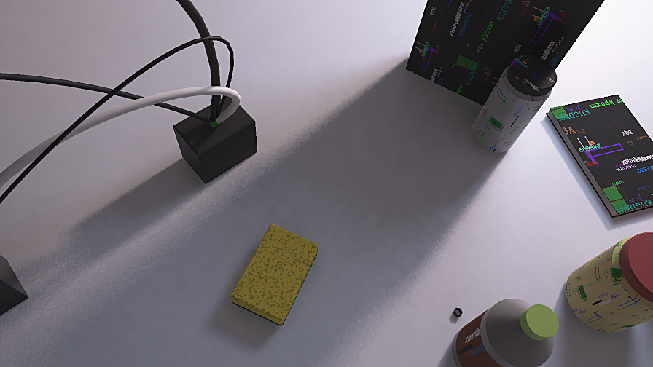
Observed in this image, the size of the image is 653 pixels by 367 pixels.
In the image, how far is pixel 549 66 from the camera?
24.33 inches

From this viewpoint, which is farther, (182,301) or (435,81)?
(435,81)

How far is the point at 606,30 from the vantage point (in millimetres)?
885

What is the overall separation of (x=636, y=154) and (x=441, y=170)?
0.307 m

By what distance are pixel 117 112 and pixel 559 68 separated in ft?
2.343

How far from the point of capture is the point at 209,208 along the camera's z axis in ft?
2.089

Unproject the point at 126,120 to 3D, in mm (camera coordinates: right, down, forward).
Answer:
(-292, -92, 696)

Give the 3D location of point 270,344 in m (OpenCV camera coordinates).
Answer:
(-0.066, 0.188, 0.557)

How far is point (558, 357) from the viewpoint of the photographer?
57.7 cm

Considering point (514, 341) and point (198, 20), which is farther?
point (198, 20)

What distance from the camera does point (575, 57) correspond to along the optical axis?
2.759 ft

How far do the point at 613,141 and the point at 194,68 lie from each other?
66.3 cm

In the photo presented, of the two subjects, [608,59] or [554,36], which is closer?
[554,36]

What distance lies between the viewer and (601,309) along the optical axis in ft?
1.825

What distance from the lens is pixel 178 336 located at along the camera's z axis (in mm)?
552

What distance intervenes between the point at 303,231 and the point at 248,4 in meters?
0.446

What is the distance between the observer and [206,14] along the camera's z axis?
2.683ft

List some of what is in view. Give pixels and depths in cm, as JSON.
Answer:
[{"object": "sponge", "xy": [275, 274], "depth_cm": 56.9}, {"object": "jar", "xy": [513, 103], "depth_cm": 62.4}, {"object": "bottle", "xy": [507, 336], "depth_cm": 45.7}]
